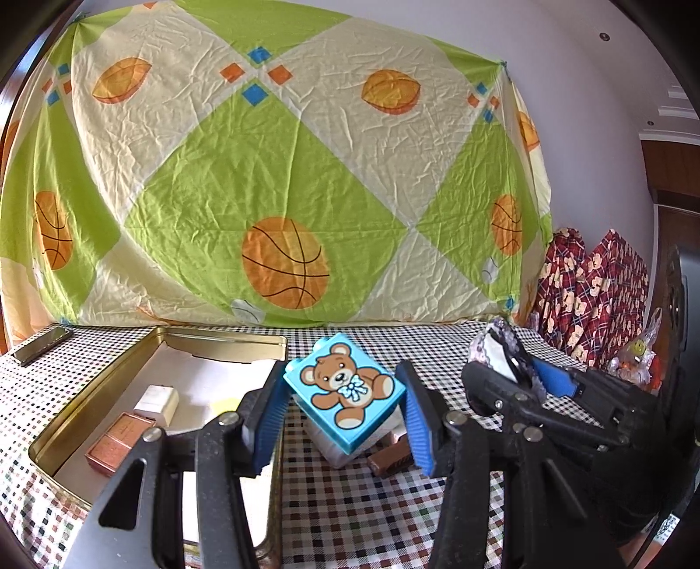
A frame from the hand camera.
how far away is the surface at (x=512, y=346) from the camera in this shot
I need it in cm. Estimated at 14.2 cm.
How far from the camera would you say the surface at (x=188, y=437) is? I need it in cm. 7.0 cm.
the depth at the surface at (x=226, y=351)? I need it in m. About 0.343 m.
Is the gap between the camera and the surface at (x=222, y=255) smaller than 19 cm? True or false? false
